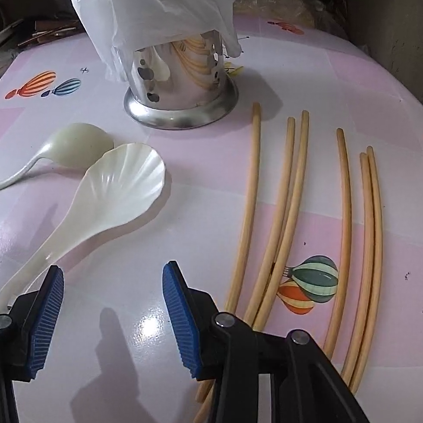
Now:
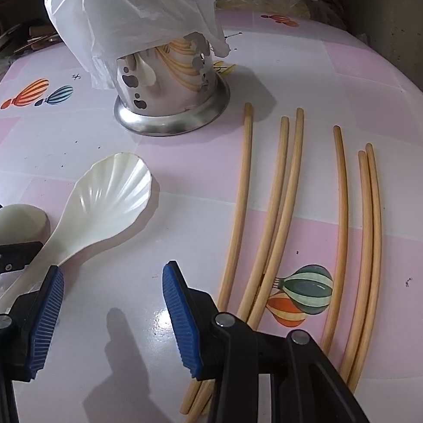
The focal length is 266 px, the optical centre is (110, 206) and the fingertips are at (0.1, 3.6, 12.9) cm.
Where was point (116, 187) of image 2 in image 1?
[128, 175]
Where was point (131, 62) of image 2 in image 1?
[148, 56]
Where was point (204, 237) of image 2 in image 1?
[215, 227]
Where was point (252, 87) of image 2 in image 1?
[259, 89]
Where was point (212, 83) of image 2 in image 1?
[223, 81]
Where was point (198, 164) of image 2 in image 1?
[208, 158]
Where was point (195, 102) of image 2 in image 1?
[206, 99]
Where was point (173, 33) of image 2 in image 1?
[192, 29]
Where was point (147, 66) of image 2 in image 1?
[162, 61]
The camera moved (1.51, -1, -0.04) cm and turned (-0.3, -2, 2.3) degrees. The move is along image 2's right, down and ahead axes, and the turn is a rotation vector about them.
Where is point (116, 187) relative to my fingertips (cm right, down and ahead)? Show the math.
Match in image 1: (128, 175)
Lens distortion: small
Corrected for the turn = (128, 175) rotated by (0.3, 2, -2.3) degrees = (136, 173)
Parallax in x = 136 - 116 = 20 px
Pixels from centre = 136 - 110 = 26 px
Depth = (focal length * move right - pixels from centre * move ahead) / parallax = (266 * 1.51 - 26 * (-0.04)) / 20 = (401.66 - (-1.04)) / 20 = 402.7 / 20 = 20.1 cm
Right of the camera = (x - centre x) * depth / focal length = (116 - 110) * 20.1 / 266 = 0.5 cm
Down from the camera = (y - centre y) * depth / focal length = (187 - 206) * 20.1 / 266 = -1.4 cm
Offset = (right, down, depth) - fingertips = (0.5, -1.4, 20.1) - (0.1, 3.6, 12.9) = (0.4, -5.0, 7.2) cm
Would closing now pinch that exact spot? no
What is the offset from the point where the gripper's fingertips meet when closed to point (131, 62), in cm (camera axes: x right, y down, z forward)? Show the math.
Match in image 1: (148, 56)
Lens distortion: too large to triangulate
Depth ~ 18.0 cm
Right of the camera ~ 1.6 cm
Down from the camera ~ -10.9 cm
Offset = (right, down, depth) - fingertips = (1.6, -10.9, 18.0) - (0.1, 3.6, 12.9) = (1.5, -14.5, 5.1) cm
Would closing now pinch that exact spot? no
